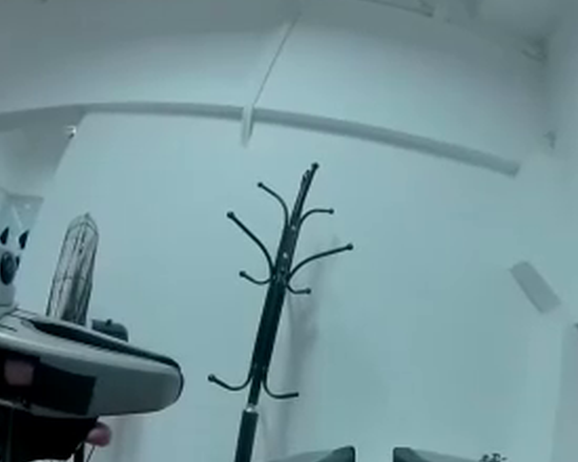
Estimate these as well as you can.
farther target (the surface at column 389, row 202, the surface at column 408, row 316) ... surface at column 389, row 202
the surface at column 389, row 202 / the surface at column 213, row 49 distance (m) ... 1.30
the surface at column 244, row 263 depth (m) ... 1.26
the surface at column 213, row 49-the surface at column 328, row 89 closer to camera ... surface at column 328, row 89
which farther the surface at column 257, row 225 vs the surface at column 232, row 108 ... surface at column 232, row 108
